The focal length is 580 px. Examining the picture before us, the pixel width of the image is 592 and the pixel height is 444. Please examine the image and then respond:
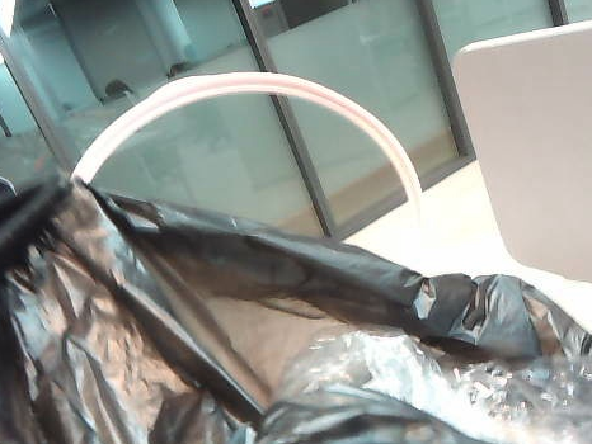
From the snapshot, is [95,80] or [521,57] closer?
[521,57]

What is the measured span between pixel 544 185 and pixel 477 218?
2.184 m

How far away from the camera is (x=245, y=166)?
299.9cm

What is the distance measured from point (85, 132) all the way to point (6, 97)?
35.2 centimetres

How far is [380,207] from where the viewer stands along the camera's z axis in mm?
3319

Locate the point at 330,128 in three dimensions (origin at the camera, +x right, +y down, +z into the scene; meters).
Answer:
(0.192, -0.514, 3.165)

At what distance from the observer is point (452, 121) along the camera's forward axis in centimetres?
347.7

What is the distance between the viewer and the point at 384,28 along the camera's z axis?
3234 millimetres

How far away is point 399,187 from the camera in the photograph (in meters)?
3.391

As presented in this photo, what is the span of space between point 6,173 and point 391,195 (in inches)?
78.45

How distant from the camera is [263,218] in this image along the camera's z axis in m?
3.093

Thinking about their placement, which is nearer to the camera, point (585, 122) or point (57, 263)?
point (57, 263)

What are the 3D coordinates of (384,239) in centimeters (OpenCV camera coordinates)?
(46.0, 8.9, 299.8)

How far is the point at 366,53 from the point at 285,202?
94.9 centimetres

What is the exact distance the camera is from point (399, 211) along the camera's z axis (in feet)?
10.745

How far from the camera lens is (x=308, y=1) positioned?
3.032 m

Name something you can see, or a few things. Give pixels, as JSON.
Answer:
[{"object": "crinkled bag", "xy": [311, 282]}, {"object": "arch", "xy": [273, 85]}]

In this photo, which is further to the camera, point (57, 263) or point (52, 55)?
point (52, 55)
